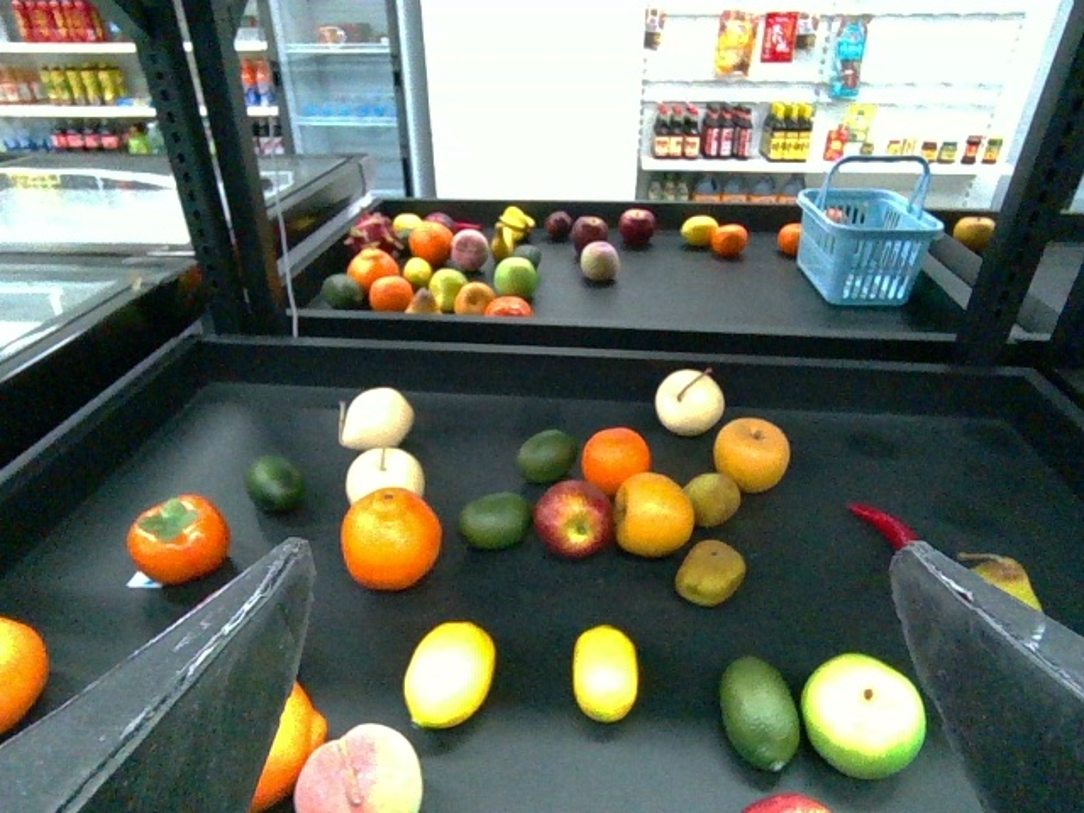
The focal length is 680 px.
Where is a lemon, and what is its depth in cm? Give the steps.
Pixel: (449, 673)
Edge pixels: (450, 622), (450, 727)
Size in the image = 727 - 622 = 105 px
Physical size ≈ 8.2 cm
Depth = focal length × physical size / size in the image = 680 × 8.2 / 105 = 53.1 cm
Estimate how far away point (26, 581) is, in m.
0.686
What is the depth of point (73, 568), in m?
0.702
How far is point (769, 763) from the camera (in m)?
0.497
